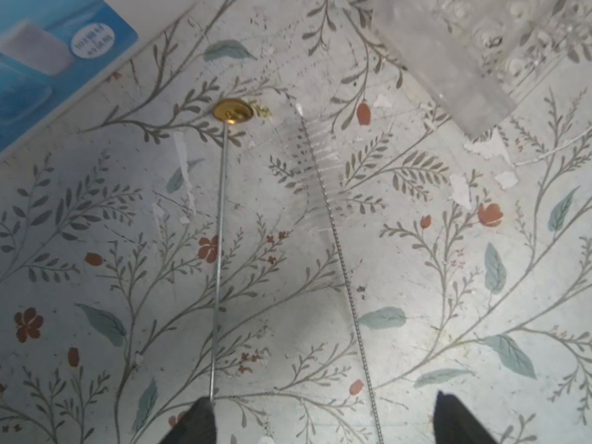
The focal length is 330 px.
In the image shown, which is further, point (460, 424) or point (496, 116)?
point (496, 116)

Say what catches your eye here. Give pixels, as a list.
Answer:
- clear tube rack [489,19]
- thin wire tube brush [343,259]

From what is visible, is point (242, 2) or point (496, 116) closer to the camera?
point (496, 116)

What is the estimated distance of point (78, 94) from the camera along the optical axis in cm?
17.4

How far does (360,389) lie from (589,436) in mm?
117

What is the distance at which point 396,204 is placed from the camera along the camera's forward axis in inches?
6.49

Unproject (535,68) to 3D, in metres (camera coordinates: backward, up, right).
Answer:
(-0.157, 0.072, 0.121)

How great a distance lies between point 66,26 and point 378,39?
0.447ft

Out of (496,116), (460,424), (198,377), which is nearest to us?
(460,424)

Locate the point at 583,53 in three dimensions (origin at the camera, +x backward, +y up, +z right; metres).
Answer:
(-0.155, 0.080, 0.145)

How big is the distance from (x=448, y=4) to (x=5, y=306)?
273 mm

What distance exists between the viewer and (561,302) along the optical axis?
154 mm

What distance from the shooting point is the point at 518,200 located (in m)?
0.157

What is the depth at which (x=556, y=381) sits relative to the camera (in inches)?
6.04

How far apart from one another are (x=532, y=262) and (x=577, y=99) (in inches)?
3.16

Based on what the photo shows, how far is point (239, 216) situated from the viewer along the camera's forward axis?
17.5 cm

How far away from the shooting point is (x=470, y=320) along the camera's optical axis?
0.522 ft

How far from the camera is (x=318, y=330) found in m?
0.168
